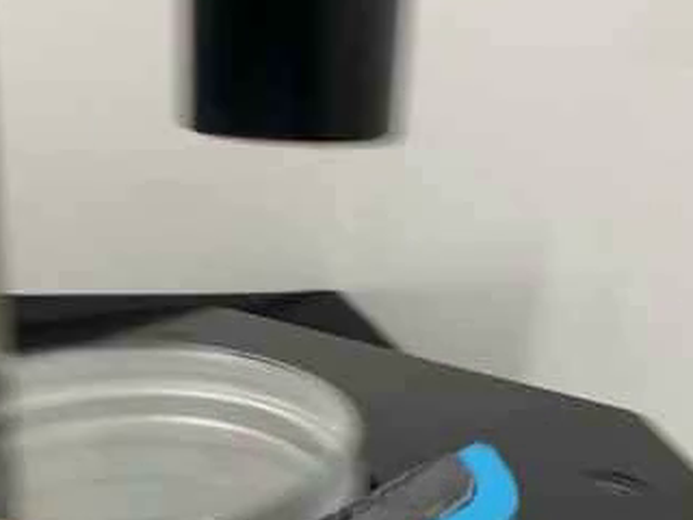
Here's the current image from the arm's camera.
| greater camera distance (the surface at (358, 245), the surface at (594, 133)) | surface at (358, 245) |
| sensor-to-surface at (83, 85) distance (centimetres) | 108 |
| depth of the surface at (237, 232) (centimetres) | 117 |
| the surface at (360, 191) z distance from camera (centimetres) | 109 |
